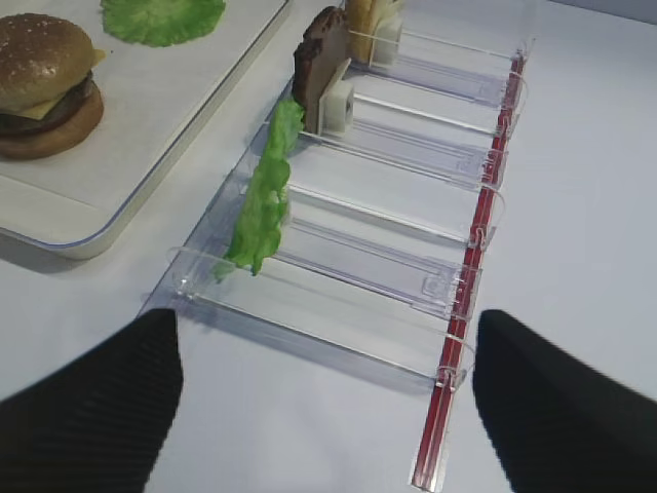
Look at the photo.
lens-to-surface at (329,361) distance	29.4 centimetres
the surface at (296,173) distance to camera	38.0 centimetres
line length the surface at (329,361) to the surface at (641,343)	19.2 centimetres
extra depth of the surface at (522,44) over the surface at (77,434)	41.9 centimetres
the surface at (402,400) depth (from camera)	28.3 centimetres
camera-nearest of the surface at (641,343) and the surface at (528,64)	The surface at (641,343)
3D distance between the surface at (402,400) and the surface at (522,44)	37.8 centimetres
